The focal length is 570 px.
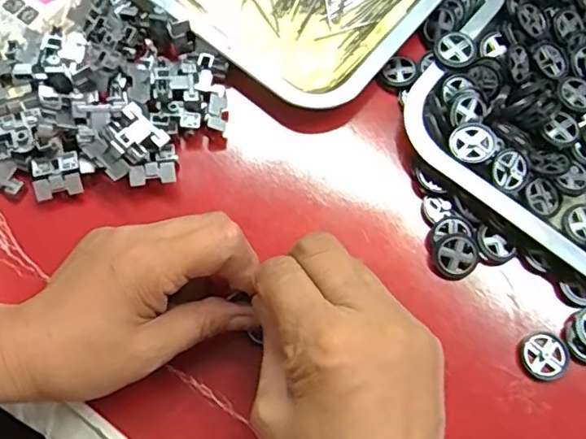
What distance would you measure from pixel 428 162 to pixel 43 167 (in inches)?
9.47

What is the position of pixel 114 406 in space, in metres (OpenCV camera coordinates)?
(-0.101, 0.105, 0.320)

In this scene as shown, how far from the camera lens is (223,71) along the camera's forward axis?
0.384m

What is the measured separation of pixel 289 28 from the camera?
405mm

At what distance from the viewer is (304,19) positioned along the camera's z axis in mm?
407

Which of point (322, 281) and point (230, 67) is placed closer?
point (322, 281)

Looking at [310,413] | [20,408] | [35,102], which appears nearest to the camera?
[310,413]

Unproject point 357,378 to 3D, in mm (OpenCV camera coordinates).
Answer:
(25, 62, 220)

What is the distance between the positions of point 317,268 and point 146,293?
0.280ft

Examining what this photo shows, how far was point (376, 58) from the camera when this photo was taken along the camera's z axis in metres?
0.374

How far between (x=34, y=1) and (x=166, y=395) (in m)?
0.300

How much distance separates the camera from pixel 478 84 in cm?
37.6

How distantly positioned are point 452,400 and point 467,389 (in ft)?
0.037

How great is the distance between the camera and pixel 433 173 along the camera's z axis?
36.2cm

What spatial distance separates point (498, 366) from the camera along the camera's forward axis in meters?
0.332

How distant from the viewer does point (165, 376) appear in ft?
1.076

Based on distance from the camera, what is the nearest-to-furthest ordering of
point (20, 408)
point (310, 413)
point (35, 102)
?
point (310, 413) < point (20, 408) < point (35, 102)

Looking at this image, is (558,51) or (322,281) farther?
(558,51)

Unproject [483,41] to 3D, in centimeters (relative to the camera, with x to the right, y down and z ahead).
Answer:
(13.0, -12.1, 38.6)

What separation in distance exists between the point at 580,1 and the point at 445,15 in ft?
0.322

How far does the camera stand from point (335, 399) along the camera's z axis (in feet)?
0.719

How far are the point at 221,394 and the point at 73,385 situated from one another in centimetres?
8.6
